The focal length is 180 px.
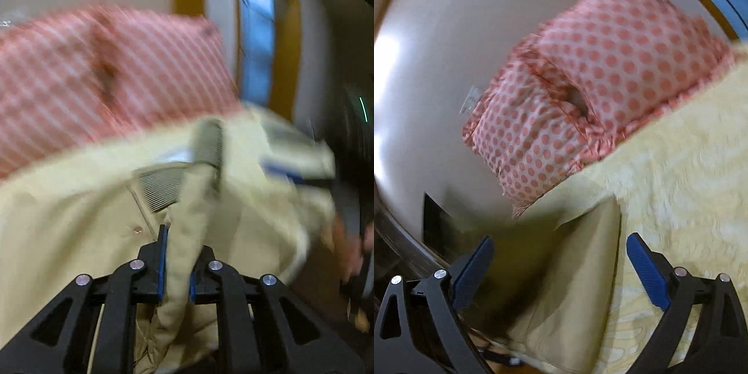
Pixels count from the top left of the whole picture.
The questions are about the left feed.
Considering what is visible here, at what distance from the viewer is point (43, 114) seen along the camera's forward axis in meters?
0.291

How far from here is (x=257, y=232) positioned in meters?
0.188

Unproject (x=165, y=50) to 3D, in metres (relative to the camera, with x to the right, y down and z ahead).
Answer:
(-0.054, -0.380, 0.382)

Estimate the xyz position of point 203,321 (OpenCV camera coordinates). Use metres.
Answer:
(0.015, 0.101, 0.104)

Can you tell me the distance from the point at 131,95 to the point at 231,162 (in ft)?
1.087

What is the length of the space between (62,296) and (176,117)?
501mm

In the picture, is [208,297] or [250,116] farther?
[250,116]

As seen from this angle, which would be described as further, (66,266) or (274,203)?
(274,203)

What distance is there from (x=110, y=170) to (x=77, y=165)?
0.091 meters

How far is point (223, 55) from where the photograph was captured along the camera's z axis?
48.6 cm

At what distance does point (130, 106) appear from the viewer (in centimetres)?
43.2

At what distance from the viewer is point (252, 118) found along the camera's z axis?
1.793 ft

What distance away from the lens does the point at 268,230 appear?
0.188m

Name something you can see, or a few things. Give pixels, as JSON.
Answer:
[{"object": "pants", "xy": [62, 230]}]

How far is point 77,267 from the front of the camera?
0.450ft

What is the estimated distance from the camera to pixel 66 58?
0.281 meters

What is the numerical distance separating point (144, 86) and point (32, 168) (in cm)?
36.3

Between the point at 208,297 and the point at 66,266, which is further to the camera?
the point at 66,266
